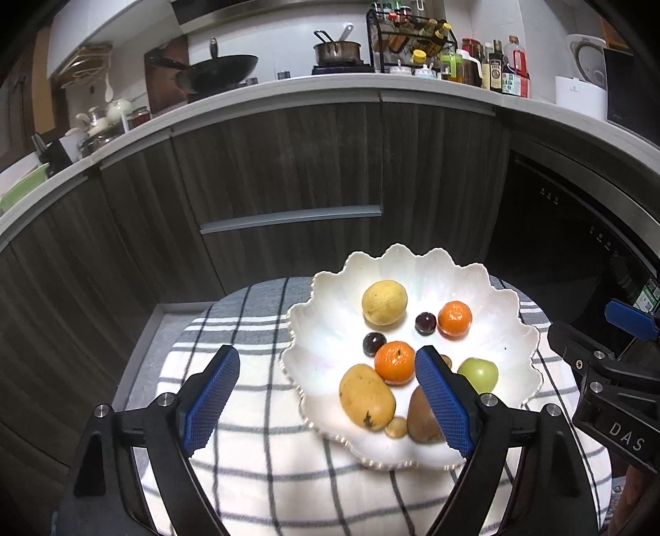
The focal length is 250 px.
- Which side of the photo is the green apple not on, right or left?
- left
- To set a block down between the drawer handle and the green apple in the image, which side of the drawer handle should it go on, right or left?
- right
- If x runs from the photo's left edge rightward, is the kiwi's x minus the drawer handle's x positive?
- yes
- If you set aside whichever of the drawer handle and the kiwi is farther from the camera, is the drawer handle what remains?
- no
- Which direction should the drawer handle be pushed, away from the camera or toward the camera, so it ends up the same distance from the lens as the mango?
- toward the camera
